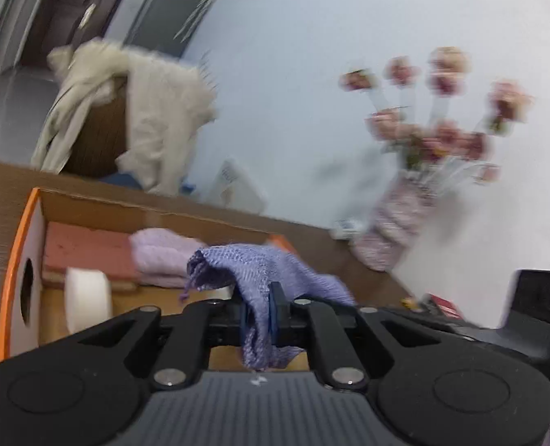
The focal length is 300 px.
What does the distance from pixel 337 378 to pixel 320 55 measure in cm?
128.8

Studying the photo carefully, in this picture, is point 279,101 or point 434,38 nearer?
point 434,38

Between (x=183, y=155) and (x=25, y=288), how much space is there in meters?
0.842

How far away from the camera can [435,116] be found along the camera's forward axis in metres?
0.735

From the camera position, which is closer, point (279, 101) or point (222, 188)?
point (279, 101)

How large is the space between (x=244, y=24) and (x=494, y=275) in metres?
1.905

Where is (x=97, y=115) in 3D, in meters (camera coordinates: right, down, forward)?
(-0.537, -0.326, 0.767)

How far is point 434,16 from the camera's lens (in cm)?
72.2

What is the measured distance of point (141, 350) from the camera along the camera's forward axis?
7.1 centimetres

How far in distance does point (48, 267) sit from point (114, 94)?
0.768 m

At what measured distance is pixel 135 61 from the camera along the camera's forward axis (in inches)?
30.52

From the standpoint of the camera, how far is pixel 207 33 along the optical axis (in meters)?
2.097

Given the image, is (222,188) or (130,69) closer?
(130,69)

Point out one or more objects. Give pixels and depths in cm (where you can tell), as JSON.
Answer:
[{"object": "purple cloth", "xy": [261, 267]}, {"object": "box", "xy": [17, 263], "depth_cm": 16.5}]

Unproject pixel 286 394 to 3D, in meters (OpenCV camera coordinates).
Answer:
(0.003, 0.034, 0.054)

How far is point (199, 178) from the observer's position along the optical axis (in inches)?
66.55

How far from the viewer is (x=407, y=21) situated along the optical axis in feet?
2.631

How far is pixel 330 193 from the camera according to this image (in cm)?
100.2
